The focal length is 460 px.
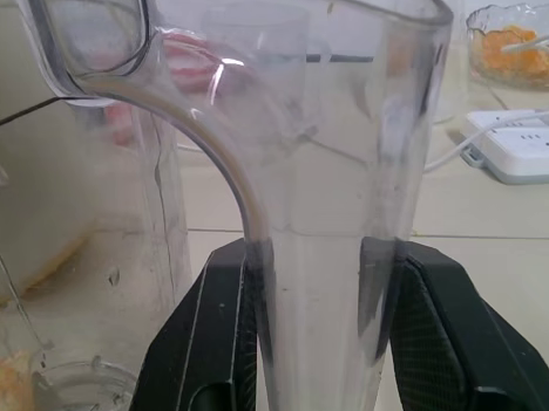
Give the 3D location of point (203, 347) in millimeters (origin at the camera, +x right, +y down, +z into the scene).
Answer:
(-10, 19, 62)

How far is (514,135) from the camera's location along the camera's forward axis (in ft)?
1.33

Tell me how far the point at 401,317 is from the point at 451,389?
0.058ft

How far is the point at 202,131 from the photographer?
7.5cm

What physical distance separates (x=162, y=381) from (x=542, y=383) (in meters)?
0.05

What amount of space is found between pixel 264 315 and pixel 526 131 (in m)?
0.40

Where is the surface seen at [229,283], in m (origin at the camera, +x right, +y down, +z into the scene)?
(-0.007, 0.012, 0.071)

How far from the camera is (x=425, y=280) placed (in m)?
0.07

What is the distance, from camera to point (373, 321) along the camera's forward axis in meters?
0.08

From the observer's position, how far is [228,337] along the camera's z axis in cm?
6.3

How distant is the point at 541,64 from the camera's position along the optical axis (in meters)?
0.55

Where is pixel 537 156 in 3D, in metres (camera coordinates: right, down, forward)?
(0.208, -0.039, 0.379)

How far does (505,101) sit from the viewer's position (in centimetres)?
50.9

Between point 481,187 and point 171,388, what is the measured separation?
1.210ft

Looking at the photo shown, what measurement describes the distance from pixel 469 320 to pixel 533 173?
0.36m

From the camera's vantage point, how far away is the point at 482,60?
21.54 inches

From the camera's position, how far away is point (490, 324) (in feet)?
0.22
